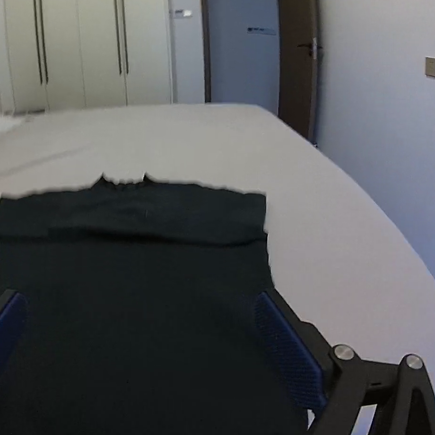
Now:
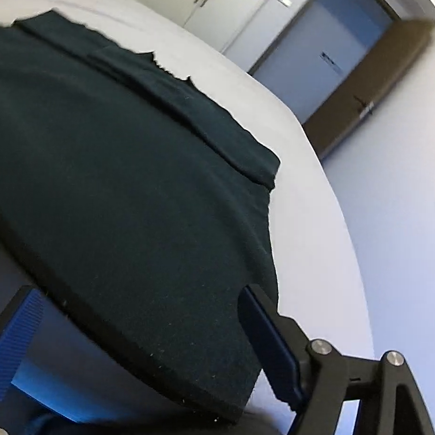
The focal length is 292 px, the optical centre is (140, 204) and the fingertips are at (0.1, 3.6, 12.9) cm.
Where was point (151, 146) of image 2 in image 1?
[134, 296]
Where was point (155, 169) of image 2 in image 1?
[144, 318]
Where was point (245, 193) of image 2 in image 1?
[239, 268]
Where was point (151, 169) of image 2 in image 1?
[140, 322]
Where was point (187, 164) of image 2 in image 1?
[171, 289]
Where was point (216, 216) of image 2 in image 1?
[215, 323]
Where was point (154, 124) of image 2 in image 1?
[130, 266]
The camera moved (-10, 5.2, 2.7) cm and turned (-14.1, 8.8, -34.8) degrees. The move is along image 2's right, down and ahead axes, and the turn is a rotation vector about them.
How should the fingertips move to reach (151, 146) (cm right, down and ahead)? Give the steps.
In image 1: (134, 296)
Lens distortion: small
Without the rotation = (134, 296) rotated by (14.1, -8.8, 34.8) degrees = (62, 194)
Disparity in x = 62 − 151 = -89 px
Pixels from centre = 62 − 140 = -78 px
Depth = (focal length × move right − pixels from centre × move ahead) ÷ disparity = (292 × (-10) − (-78) × 2.7) ÷ (-89) = (-2920 − (-210.6)) ÷ (-89) = -2709.4 ÷ (-89) = 30.4 cm
Right of the camera = (x − centre x) × depth ÷ focal length = (151 − 140) × 30.4 ÷ 292 = 1.1 cm
Down from the camera = (y − centre y) × depth ÷ focal length = (146 − 204) × 30.4 ÷ 292 = -6.0 cm
Offset = (right, down, depth) − fingertips = (1.1, -6.0, 30.4) − (0.1, 3.6, 12.9) = (1.0, -9.6, 17.5) cm
Between the fingers? no
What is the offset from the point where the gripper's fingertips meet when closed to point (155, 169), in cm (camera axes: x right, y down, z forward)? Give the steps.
In image 1: (144, 318)
Lens distortion: small
Without the rotation = (144, 318) rotated by (14.1, -8.8, 34.8) degrees = (59, 217)
Disparity in x = 59 − 155 = -96 px
Pixels from centre = 59 − 140 = -81 px
Depth = (focal length × move right − pixels from centre × move ahead) ÷ disparity = (292 × (-10) − (-81) × 2.7) ÷ (-96) = (-2920 − (-218.7)) ÷ (-96) = -2701.3 ÷ (-96) = 28.1 cm
Right of the camera = (x − centre x) × depth ÷ focal length = (155 − 140) × 28.1 ÷ 292 = 1.4 cm
Down from the camera = (y − centre y) × depth ÷ focal length = (169 − 204) × 28.1 ÷ 292 = -3.4 cm
Offset = (right, down, depth) − fingertips = (1.4, -3.4, 28.1) − (0.1, 3.6, 12.9) = (1.3, -7.0, 15.2) cm
Between the fingers? no
